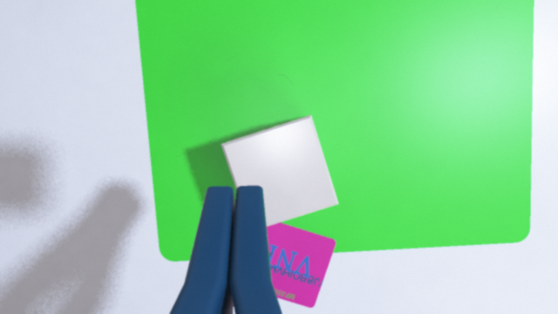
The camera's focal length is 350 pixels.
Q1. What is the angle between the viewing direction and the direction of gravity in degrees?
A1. 6°

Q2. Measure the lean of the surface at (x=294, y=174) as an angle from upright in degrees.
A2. 90°

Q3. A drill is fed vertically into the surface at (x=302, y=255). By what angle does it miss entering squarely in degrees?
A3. 0°

